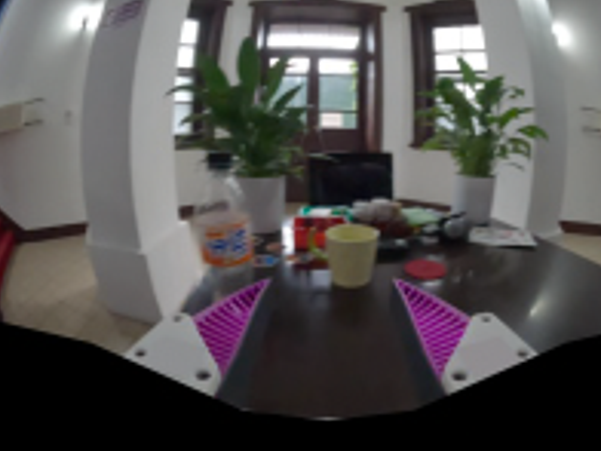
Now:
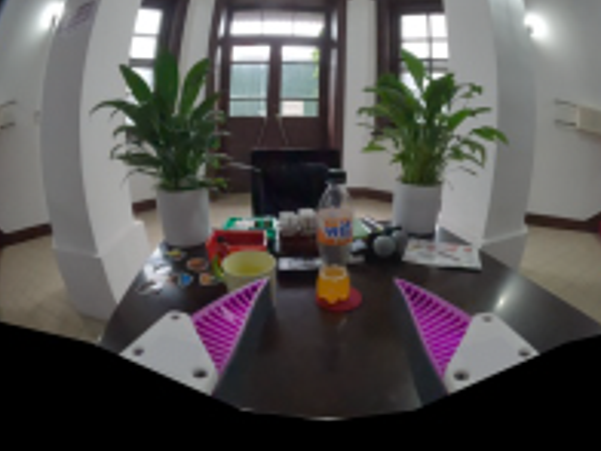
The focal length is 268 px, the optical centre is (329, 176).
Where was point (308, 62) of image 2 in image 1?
[345, 75]
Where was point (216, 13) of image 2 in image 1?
[253, 25]
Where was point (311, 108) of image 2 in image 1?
[349, 120]
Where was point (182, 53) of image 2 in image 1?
[221, 63]
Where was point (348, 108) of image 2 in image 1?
[386, 120]
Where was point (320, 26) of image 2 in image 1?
[356, 38]
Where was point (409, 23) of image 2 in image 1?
[442, 35]
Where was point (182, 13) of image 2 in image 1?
[219, 24]
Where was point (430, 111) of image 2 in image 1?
[482, 111]
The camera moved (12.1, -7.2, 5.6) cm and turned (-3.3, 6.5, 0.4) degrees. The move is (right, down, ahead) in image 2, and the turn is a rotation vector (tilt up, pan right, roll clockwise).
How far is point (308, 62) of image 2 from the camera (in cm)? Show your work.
Same point in image 1: (345, 75)
Lens distortion: too large to triangulate
Estimated depth ~ 368.7 cm
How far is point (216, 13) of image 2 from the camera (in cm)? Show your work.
Same point in image 1: (253, 25)
Lens distortion: too large to triangulate
Estimated depth ~ 291.4 cm
